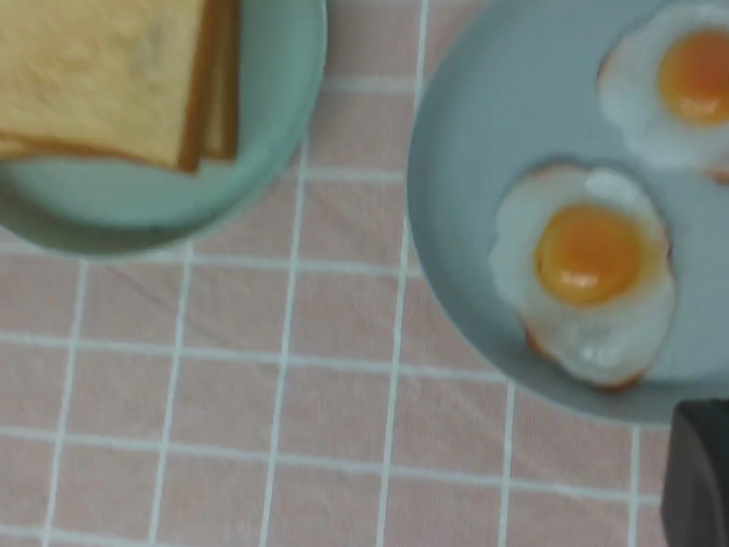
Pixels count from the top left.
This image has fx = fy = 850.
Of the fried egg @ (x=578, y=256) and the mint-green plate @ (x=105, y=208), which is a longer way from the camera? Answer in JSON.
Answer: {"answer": "mint-green plate"}
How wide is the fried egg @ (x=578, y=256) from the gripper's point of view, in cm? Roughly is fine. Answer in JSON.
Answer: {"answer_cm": 7}
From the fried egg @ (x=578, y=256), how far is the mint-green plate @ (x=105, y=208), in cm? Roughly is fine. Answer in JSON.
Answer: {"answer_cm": 21}
